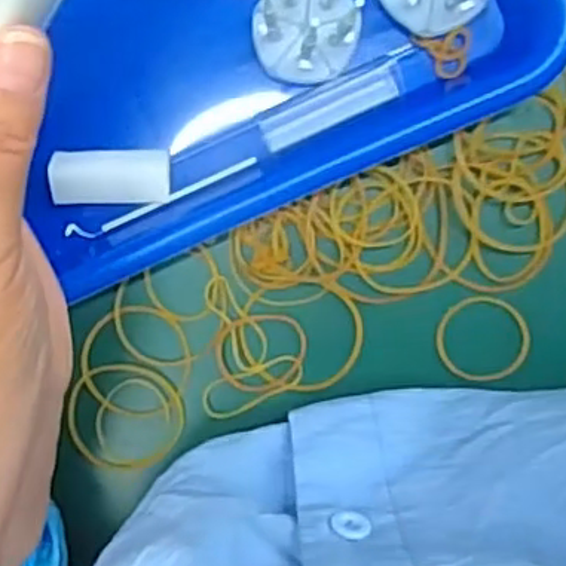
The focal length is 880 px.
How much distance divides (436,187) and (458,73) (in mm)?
43

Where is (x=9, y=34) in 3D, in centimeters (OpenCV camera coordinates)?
(-6.7, -6.1, 20.7)

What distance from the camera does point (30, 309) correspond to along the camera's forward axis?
0.728 ft

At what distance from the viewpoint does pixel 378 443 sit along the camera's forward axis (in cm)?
31.6

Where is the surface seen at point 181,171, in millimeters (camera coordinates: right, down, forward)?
(-40, -44, 340)

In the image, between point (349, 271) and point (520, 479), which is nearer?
point (520, 479)

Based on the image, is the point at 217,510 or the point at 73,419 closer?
the point at 217,510

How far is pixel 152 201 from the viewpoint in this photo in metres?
0.34

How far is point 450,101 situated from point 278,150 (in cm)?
6.6

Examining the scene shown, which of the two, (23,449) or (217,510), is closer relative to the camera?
(23,449)

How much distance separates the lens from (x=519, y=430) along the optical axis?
292 mm

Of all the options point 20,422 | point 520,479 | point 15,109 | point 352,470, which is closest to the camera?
point 15,109

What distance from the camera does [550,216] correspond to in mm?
346

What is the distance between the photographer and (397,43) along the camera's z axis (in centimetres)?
33.7

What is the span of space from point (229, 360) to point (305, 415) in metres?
0.04

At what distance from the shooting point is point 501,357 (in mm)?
347

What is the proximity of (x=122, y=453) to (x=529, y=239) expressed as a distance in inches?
7.01

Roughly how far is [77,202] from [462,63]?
0.503 ft

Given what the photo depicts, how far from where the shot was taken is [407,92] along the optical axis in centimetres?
34.0

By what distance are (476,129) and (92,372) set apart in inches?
6.81

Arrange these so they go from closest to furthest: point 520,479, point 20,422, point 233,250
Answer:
point 20,422 < point 520,479 < point 233,250

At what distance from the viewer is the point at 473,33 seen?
34.6 centimetres

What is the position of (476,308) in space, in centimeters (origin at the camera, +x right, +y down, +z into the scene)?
(7.3, 1.0, 34.8)
